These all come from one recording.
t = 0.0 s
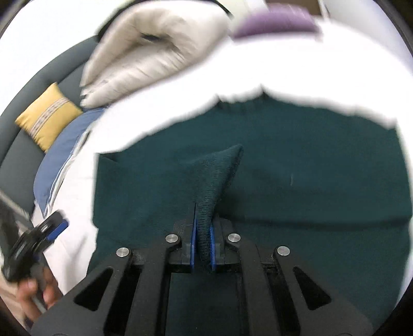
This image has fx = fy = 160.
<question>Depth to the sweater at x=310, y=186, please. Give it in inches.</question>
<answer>4.7 inches</answer>
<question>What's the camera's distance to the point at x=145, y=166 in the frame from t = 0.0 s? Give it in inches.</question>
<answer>9.2 inches</answer>
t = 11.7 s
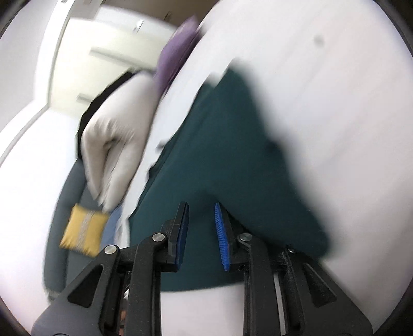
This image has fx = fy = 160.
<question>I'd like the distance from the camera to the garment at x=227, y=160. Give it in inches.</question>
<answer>5.5 inches</answer>
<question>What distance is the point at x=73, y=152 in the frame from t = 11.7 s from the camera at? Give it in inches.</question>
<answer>61.7 inches</answer>
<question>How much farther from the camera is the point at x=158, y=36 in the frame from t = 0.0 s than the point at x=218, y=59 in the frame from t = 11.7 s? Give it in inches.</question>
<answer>8.7 inches</answer>
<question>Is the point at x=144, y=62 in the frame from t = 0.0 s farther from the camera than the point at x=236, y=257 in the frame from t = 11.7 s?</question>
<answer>yep</answer>
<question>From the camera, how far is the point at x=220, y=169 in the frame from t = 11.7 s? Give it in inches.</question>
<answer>5.7 inches</answer>
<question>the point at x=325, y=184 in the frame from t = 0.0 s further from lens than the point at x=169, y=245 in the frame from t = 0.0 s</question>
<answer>yep</answer>
